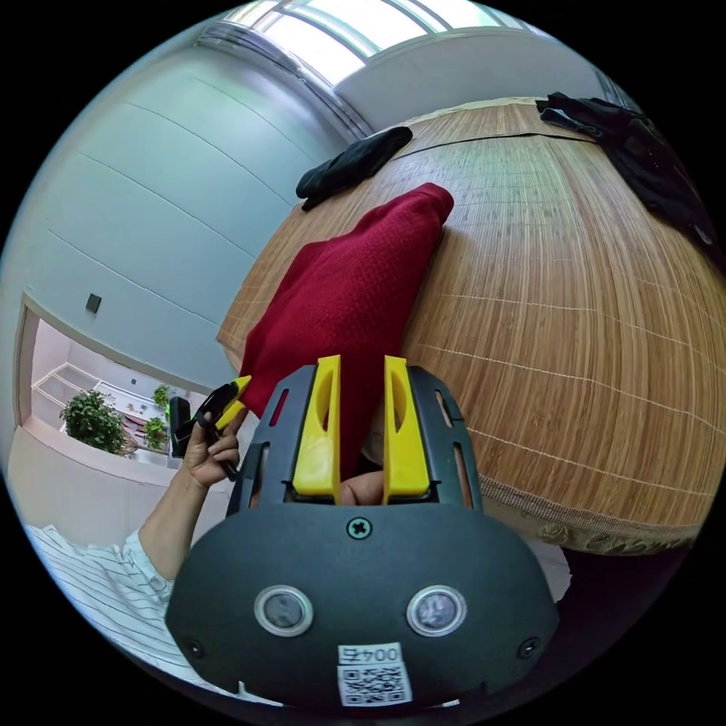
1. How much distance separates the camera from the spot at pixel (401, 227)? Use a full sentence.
The camera's distance to the spot at pixel (401, 227) comes out to 25.1 centimetres.
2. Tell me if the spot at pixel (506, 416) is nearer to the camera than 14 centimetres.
No.
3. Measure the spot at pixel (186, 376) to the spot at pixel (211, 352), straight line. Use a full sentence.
Taking depth into account, the spot at pixel (186, 376) and the spot at pixel (211, 352) are 29.0 centimetres apart.
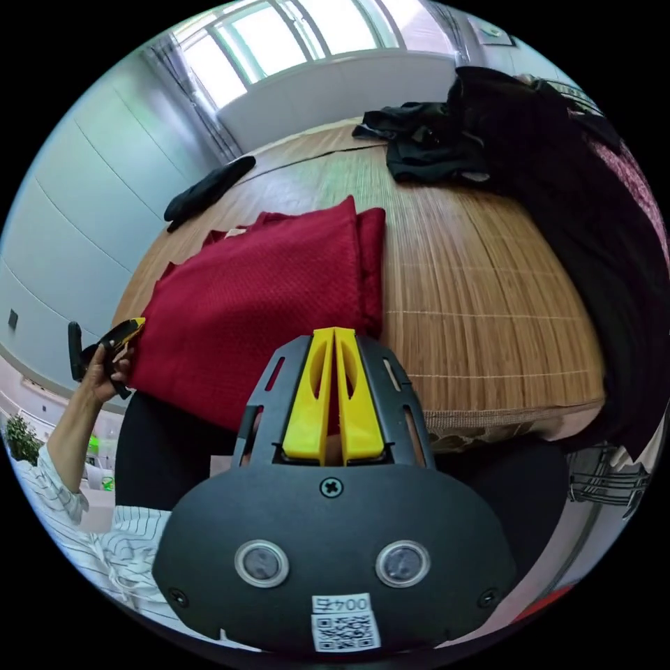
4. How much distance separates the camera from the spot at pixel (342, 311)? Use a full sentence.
The camera's distance to the spot at pixel (342, 311) comes out to 21.8 centimetres.
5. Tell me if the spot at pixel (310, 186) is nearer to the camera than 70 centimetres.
Yes.
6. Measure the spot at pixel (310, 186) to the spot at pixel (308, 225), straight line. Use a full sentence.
Taking depth into account, the spot at pixel (310, 186) and the spot at pixel (308, 225) are 30.1 centimetres apart.
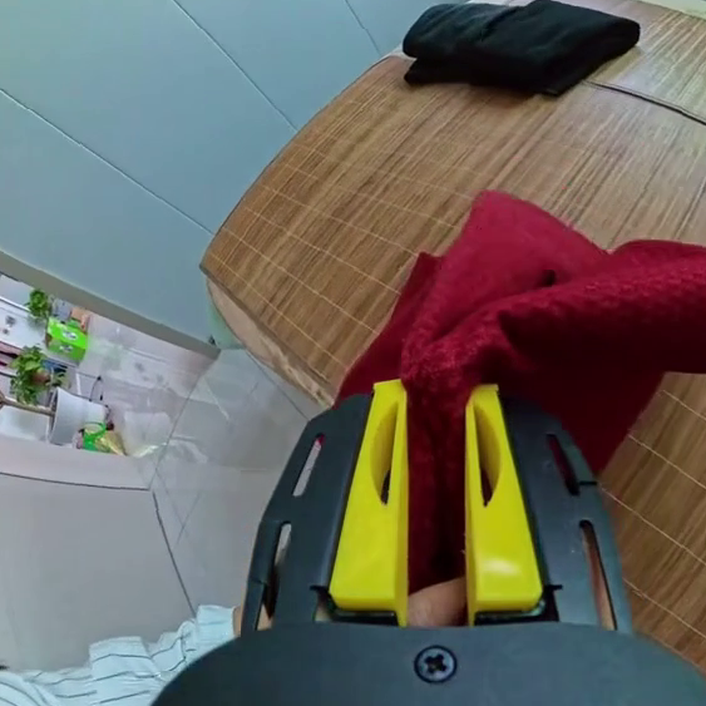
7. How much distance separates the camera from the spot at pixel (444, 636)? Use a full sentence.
The camera's distance to the spot at pixel (444, 636) comes out to 4.3 centimetres.
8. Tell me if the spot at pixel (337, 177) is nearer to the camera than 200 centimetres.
Yes.
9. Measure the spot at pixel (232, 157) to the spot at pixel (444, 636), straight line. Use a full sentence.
Taking depth into account, the spot at pixel (232, 157) and the spot at pixel (444, 636) are 185.7 centimetres apart.
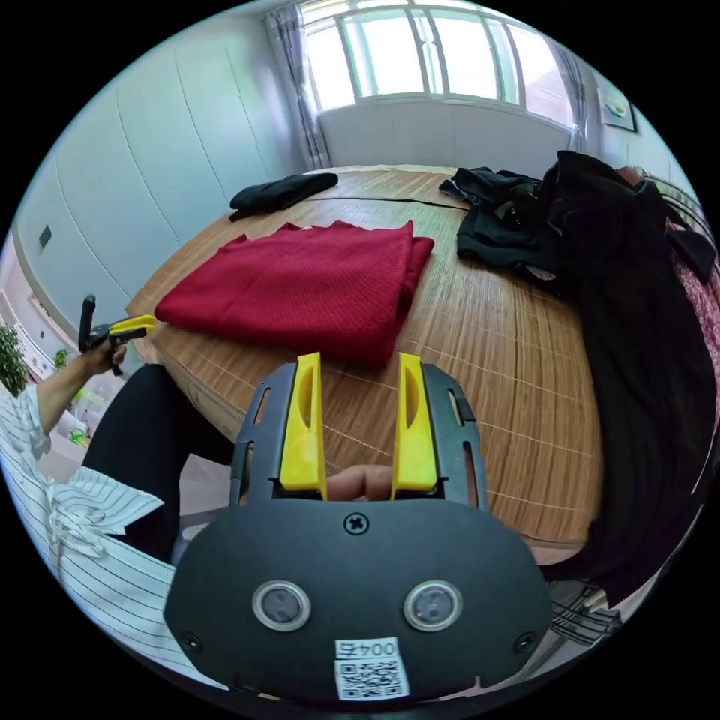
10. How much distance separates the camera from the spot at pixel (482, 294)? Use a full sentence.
The camera's distance to the spot at pixel (482, 294) comes out to 36.5 centimetres.
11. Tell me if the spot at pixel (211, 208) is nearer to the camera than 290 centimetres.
Yes.
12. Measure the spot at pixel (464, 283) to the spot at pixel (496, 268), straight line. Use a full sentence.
Taking depth into account, the spot at pixel (464, 283) and the spot at pixel (496, 268) are 12.7 centimetres apart.
